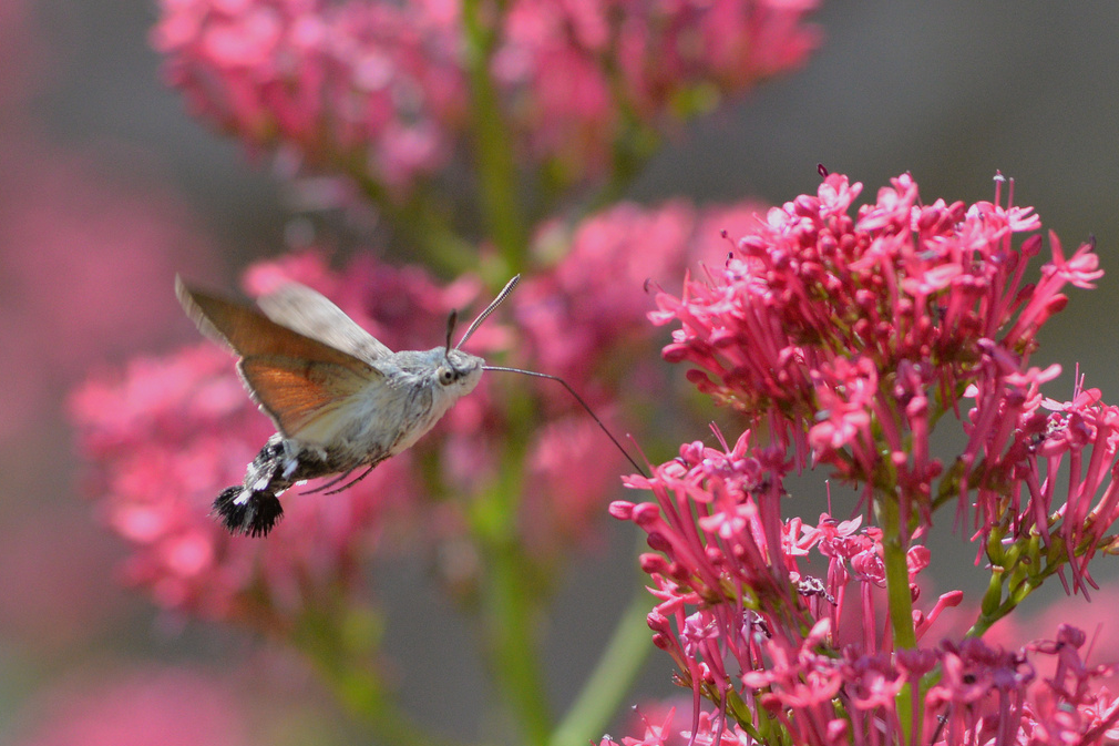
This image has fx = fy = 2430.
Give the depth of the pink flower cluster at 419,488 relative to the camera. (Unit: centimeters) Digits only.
26.2
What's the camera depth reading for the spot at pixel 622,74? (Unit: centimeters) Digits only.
26.1
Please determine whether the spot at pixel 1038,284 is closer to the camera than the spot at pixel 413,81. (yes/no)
Yes.
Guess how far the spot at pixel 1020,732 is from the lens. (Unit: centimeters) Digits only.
17.9
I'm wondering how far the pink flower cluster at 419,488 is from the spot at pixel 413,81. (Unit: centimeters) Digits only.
4.4
